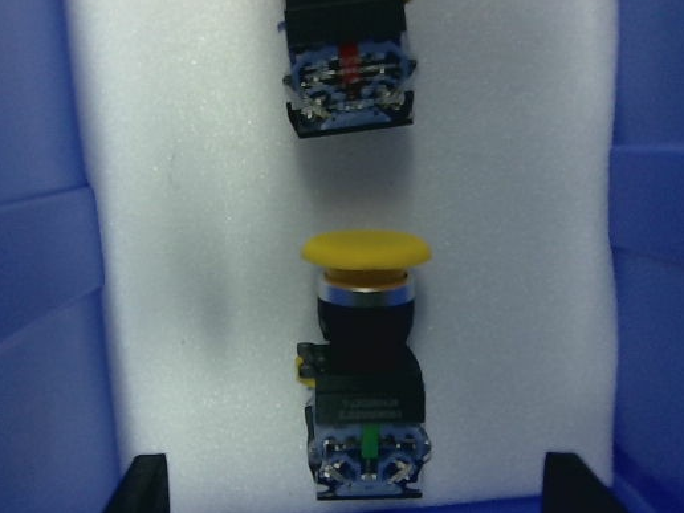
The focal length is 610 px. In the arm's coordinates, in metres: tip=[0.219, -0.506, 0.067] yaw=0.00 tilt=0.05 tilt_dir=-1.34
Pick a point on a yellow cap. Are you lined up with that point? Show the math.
Yellow cap: pixel (350, 249)
Where the gripper would land: (358, 449)
Offset right in the picture ≈ 0.000 m
Offset up in the picture ≈ 0.052 m
Picture right, in the arm's axes = (cos(yaw), sin(yaw)) = (cos(0.00), sin(0.00)) = (1.000, 0.000)
Picture up, in the arm's axes = (-sin(yaw), cos(yaw)) = (0.000, 1.000)
Move = offset right · picture right + offset up · picture up = 0.000 · (1.000, 0.000) + 0.052 · (0.000, 1.000) = (0.000, 0.052) m
Goal = tip + move = (0.219, -0.506) + (0.000, 0.052) = (0.219, -0.454) m
Length of the move = √(0.000² + 0.052²) = 0.052 m
Lined up (within 0.02 m)? 0.052 ≥ 0.02, so no
